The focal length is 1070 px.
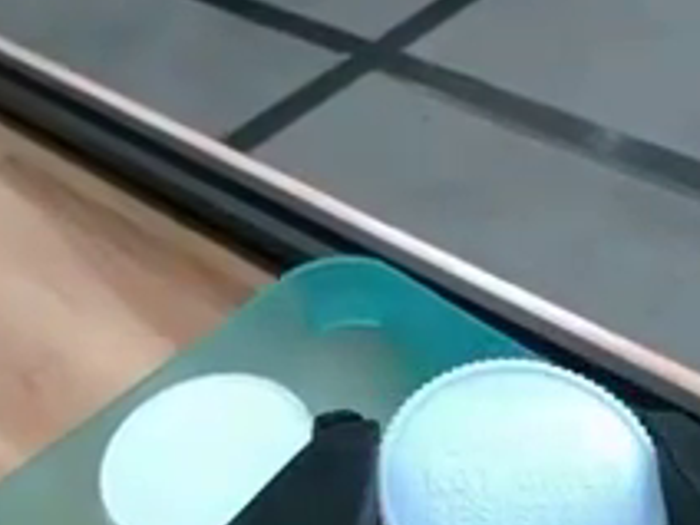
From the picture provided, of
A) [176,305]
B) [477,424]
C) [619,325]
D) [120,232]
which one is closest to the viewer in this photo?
[477,424]

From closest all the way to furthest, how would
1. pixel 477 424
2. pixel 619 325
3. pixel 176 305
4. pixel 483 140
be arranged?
pixel 477 424, pixel 176 305, pixel 619 325, pixel 483 140

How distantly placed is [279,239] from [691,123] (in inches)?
61.78

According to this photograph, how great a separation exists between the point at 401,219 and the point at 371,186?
10.8cm

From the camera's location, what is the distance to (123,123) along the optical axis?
0.409 meters

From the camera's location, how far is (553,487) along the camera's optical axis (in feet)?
0.292

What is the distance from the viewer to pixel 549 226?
162.6 cm

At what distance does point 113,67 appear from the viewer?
2132 mm

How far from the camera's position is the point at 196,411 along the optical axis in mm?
226

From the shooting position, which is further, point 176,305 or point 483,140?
point 483,140

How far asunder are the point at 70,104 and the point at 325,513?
369mm

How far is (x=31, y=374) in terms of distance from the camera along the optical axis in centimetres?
33.7

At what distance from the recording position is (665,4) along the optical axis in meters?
2.075

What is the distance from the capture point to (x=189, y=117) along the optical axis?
1962mm

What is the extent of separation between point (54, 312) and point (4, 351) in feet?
0.068

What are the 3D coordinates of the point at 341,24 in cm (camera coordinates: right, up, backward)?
(-1.2, 47.3, -215.5)

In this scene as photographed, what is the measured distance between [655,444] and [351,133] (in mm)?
1786

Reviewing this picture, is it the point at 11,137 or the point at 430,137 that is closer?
the point at 11,137

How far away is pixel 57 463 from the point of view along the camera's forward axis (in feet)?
0.741

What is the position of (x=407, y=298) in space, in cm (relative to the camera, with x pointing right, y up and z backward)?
(1.4, -0.9, -25.2)

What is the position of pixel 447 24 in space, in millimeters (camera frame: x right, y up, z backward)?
(195, 467, -2112)

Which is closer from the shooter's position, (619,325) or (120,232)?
(120,232)

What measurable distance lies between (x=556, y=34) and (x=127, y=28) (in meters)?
0.872
